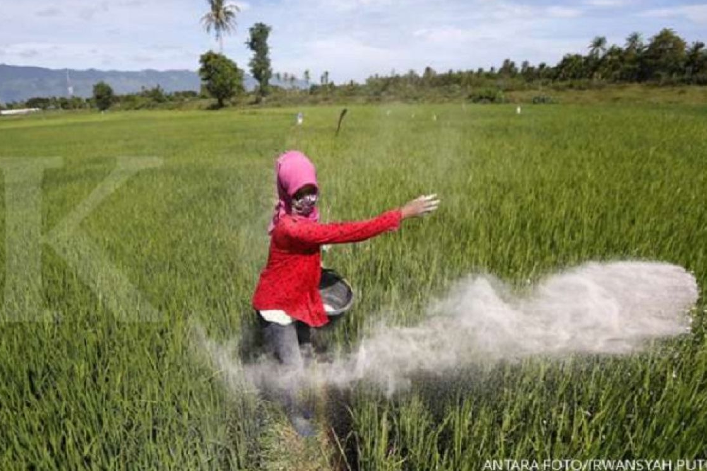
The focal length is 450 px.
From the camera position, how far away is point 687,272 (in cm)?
256

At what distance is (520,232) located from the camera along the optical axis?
3.28 m

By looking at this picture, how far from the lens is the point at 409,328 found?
8.11 ft

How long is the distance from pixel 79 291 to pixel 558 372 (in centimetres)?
275

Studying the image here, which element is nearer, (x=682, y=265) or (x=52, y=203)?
(x=682, y=265)

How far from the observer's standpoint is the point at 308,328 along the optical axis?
230cm

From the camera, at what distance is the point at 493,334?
234 cm

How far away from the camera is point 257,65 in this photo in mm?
57328

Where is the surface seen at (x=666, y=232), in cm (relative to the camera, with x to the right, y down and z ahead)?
(216, -2, 309)

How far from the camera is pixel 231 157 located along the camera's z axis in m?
9.10

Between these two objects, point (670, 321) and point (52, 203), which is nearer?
point (670, 321)

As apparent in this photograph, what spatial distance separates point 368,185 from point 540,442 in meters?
3.69

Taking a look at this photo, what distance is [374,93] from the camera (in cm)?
3193

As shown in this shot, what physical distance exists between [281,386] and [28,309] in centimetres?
161

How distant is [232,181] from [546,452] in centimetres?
576

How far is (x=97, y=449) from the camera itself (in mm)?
1660

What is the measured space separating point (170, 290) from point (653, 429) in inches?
98.8

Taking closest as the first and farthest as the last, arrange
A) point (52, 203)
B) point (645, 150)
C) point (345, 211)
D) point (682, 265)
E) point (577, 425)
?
point (577, 425) → point (682, 265) → point (345, 211) → point (52, 203) → point (645, 150)

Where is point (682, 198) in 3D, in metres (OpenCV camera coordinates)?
(2.93, -0.33, 3.98)

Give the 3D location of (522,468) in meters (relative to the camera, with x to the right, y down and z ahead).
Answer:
(0.54, 0.74, 1.42)

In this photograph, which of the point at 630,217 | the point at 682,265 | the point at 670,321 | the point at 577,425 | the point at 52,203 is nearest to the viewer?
the point at 577,425

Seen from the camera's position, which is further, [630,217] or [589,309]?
[630,217]

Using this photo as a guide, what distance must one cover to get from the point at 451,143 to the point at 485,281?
6736 mm
